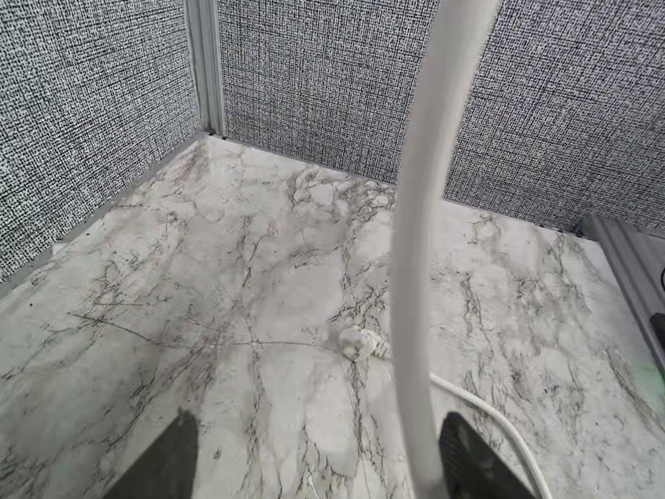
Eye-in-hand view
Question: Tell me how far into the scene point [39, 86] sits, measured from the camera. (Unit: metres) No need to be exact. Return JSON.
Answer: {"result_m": 0.35}

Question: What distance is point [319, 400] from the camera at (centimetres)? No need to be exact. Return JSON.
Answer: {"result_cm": 32}

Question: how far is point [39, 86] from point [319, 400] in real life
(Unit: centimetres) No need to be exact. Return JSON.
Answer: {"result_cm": 43}

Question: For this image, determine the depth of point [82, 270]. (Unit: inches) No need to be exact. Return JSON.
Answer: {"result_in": 15}

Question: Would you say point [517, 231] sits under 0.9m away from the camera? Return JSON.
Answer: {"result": true}

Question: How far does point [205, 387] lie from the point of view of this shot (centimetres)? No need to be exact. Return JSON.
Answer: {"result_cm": 31}

